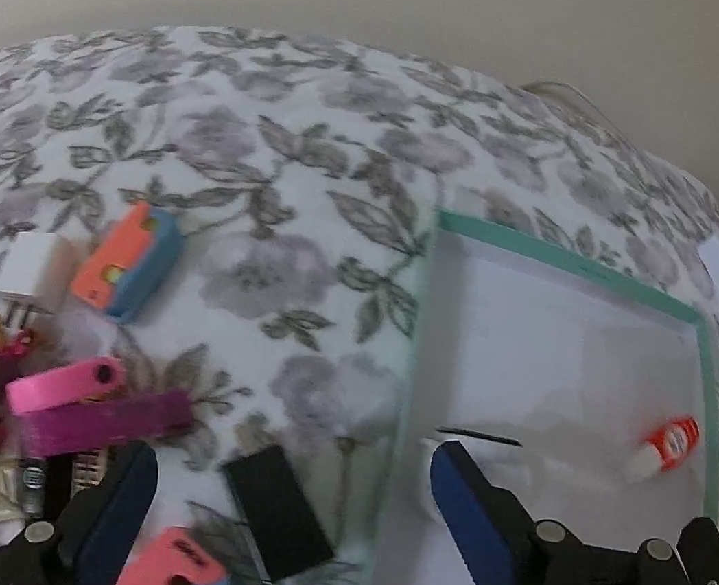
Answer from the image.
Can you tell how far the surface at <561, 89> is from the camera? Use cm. 40.3
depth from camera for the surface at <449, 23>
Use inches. 14.8
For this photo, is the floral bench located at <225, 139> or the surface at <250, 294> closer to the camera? surface at <250, 294>
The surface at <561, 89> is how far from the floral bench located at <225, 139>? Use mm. 371
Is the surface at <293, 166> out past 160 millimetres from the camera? Yes.
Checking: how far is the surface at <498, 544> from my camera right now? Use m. 0.071
